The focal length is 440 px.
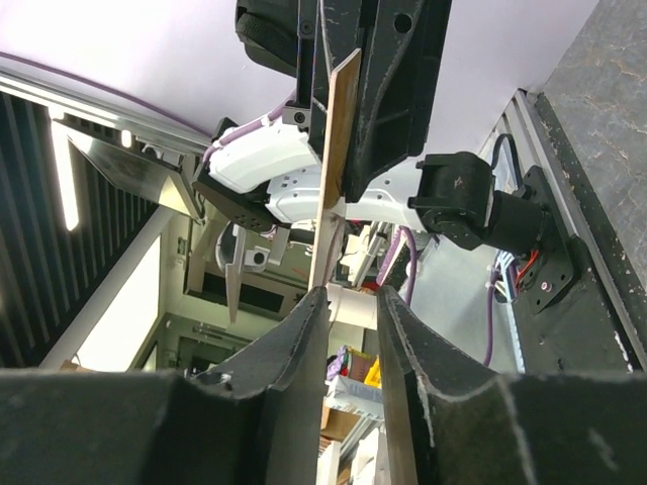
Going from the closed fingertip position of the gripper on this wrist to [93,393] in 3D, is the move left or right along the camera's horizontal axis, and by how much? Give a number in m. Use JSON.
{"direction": "left", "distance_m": 0.028}

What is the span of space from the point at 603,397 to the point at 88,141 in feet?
2.877

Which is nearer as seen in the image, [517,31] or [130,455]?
[130,455]

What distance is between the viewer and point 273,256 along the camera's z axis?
3.166ft

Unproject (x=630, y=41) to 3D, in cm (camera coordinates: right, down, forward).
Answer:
(31.8, -20.8, 42.6)

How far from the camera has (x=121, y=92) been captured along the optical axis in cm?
81.6

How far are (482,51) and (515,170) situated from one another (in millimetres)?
206

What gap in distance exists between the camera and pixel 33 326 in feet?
12.595

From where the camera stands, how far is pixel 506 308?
19.70 inches

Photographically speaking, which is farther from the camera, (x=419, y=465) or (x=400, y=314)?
(x=400, y=314)

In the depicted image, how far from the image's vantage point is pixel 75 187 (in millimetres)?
3675

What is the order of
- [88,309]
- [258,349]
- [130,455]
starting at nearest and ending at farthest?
[130,455] → [258,349] → [88,309]

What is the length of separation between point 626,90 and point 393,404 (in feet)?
1.494

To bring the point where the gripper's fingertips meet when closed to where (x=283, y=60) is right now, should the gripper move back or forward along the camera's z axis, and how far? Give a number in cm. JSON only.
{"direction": "forward", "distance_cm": 16.9}

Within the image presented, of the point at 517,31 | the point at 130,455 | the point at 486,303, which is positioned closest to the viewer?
the point at 130,455

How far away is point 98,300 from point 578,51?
456.3 cm

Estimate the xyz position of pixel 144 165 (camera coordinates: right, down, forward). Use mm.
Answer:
(-303, -132, 766)

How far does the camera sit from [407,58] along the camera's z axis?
0.208 m

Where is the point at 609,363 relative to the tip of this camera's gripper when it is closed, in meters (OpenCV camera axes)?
(0.213, 0.077, 0.174)

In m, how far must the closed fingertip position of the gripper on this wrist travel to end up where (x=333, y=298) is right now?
0.844

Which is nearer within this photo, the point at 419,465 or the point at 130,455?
the point at 130,455

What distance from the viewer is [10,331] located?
3.592 m

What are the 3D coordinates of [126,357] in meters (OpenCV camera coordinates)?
(-1.904, 1.120, 4.386)

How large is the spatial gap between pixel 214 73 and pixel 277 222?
33.8 centimetres

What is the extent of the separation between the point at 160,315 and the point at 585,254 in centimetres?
466.6

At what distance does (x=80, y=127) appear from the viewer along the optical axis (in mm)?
781

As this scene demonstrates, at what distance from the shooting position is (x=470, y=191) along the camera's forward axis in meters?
0.432
